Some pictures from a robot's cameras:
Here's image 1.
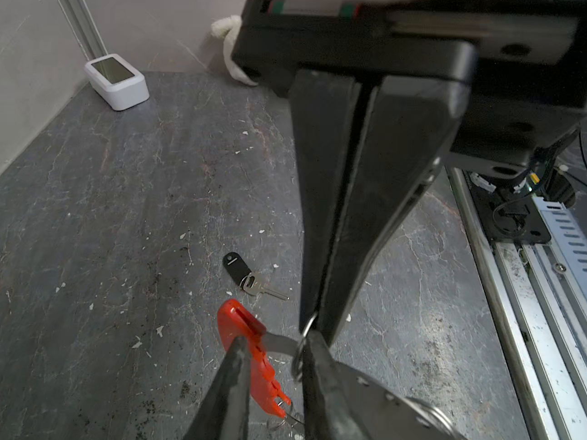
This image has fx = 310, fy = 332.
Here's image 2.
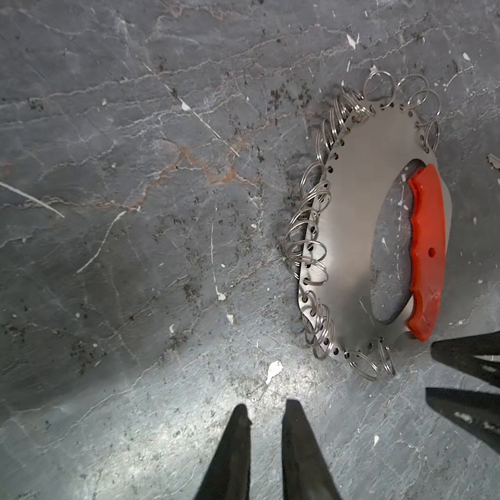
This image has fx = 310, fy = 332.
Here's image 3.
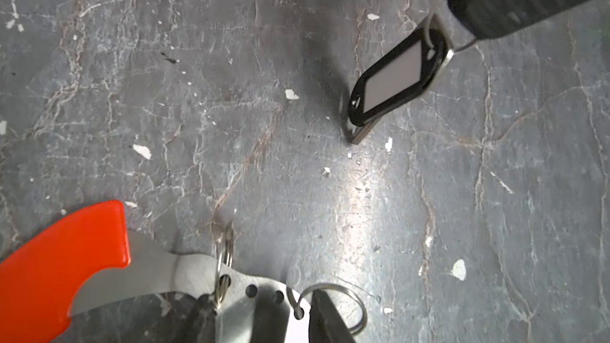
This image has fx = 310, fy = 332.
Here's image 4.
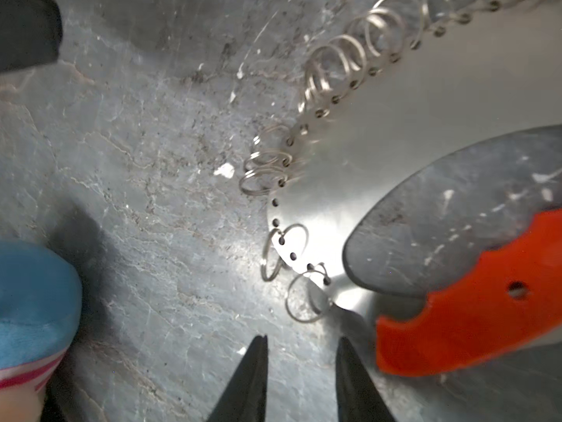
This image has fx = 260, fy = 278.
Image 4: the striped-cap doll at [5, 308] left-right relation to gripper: left
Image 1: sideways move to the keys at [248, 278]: left by 29 millimetres
